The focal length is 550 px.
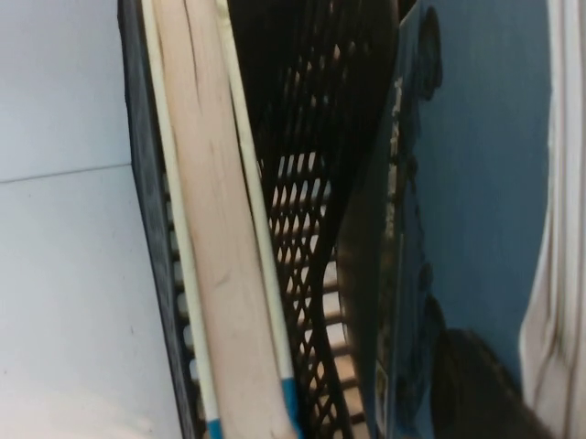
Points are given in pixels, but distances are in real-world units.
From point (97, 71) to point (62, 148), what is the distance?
8.3 cm

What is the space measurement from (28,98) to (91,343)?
21.3 centimetres

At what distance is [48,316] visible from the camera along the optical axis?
0.409m

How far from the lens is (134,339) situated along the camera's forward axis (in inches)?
16.53

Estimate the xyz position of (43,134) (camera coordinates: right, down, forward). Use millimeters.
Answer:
(-201, -75, 455)

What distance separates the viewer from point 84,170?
1.501 ft

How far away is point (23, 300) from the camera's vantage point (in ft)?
1.342

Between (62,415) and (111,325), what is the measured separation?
0.069 m

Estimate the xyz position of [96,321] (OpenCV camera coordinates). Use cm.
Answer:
(-14.5, 7.1, 41.7)

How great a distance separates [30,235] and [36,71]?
148 mm

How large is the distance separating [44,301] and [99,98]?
0.181 m

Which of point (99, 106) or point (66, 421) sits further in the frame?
point (99, 106)

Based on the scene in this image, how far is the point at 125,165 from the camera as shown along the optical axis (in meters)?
0.468

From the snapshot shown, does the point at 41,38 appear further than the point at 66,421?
Yes

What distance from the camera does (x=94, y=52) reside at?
0.497 meters

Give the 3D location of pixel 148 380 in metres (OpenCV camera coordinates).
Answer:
(-0.104, 0.114, 0.412)

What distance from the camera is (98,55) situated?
497mm

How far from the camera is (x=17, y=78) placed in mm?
469

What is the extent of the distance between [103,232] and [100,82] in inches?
5.49

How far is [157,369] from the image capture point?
16.39 inches
